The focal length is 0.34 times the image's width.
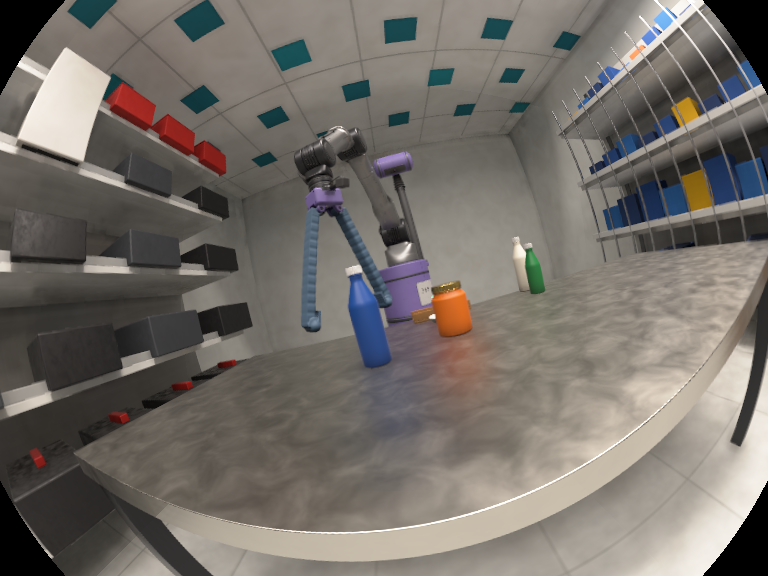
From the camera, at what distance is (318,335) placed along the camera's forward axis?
494.6 centimetres

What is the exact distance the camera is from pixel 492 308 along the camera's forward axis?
0.811 metres

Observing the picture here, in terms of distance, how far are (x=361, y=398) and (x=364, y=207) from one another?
480.4 centimetres

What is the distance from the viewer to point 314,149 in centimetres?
55.0

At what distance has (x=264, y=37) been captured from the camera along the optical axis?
147.2 centimetres

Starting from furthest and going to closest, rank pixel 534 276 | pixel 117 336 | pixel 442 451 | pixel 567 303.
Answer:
pixel 117 336 → pixel 534 276 → pixel 567 303 → pixel 442 451

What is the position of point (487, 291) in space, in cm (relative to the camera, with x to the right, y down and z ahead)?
(203.0, 6.9, 480.2)

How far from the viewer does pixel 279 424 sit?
33.7 cm

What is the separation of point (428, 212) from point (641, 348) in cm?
487.0

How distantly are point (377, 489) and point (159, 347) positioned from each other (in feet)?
5.122

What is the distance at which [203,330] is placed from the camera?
1756 mm

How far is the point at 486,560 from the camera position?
462 mm

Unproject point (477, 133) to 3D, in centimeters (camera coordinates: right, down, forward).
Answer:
(199.5, -329.6, 459.6)

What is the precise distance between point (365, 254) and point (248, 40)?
275.8cm

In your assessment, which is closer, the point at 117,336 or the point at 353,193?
the point at 117,336

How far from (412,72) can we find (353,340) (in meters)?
3.503

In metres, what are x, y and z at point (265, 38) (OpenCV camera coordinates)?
(-1.160, -2.442, 1.490)

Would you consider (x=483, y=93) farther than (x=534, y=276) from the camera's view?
Yes

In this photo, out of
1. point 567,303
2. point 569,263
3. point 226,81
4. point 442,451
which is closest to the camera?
point 442,451

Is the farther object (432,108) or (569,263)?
(569,263)

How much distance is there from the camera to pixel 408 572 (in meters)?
0.492

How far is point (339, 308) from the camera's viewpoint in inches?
193.58

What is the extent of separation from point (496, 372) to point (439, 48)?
3577 mm
